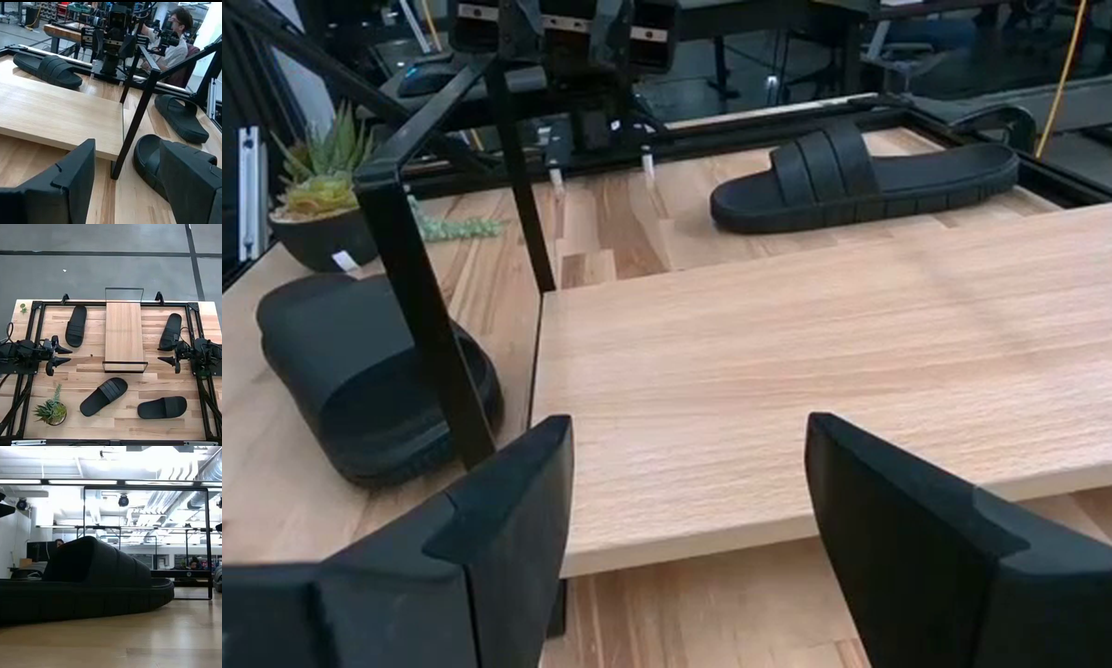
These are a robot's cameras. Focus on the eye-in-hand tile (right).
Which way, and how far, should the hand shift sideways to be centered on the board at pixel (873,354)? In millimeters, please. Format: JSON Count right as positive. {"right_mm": 97}
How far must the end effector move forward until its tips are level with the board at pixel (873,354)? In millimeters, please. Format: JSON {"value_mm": 165}
